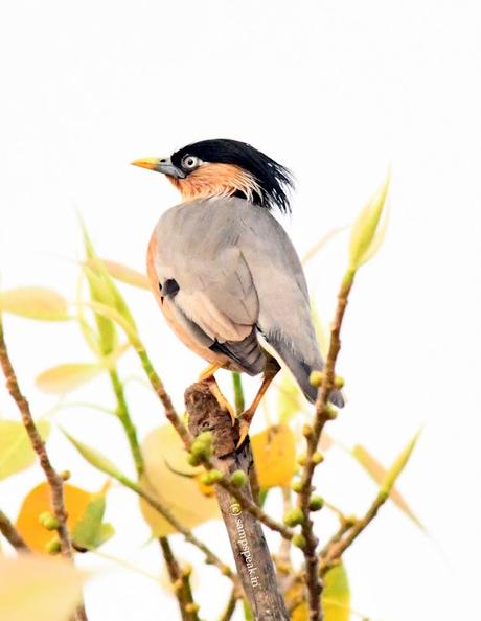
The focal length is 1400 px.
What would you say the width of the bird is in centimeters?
8.7 cm

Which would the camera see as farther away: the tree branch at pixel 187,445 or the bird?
the bird

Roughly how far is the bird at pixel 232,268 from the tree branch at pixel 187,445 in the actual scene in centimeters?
15.2 cm

